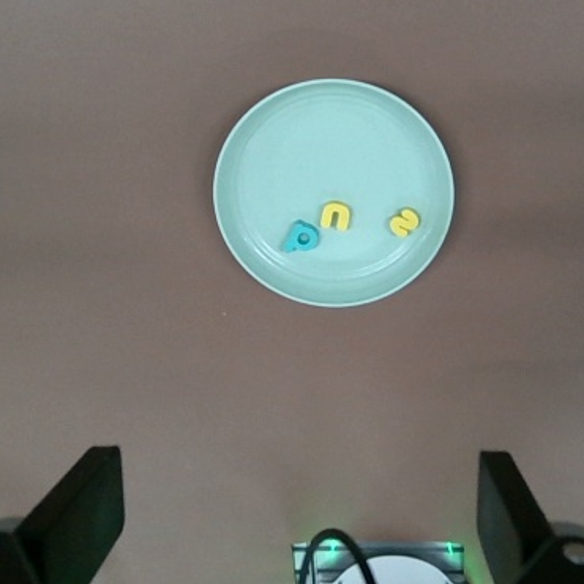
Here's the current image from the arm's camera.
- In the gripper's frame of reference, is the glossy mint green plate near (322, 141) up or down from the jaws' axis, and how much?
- Up: 10.3 centimetres.
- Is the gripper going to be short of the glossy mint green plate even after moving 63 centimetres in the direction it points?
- No.
